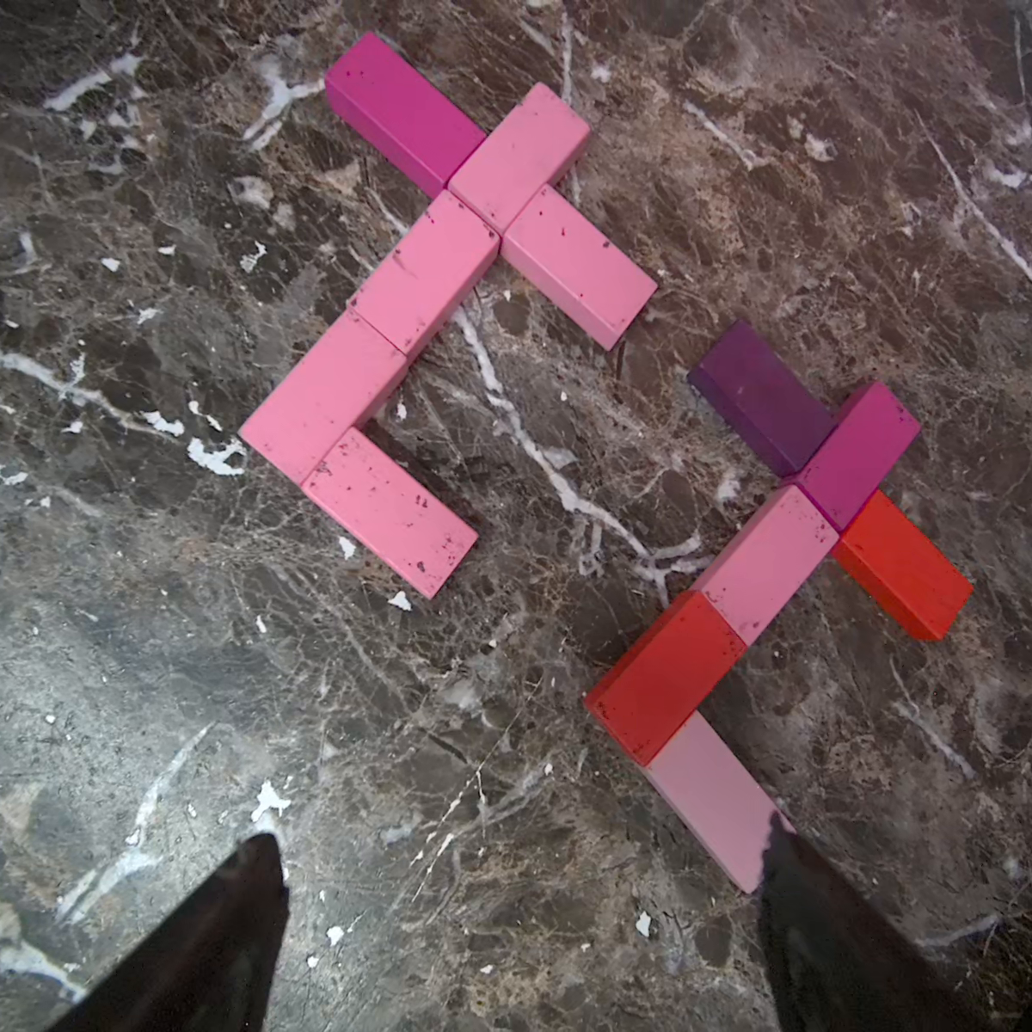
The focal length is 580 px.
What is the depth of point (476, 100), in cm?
25.2
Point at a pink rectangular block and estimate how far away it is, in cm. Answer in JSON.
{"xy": [529, 152], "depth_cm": 23.7}
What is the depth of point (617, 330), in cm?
23.5
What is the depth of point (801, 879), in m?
0.081
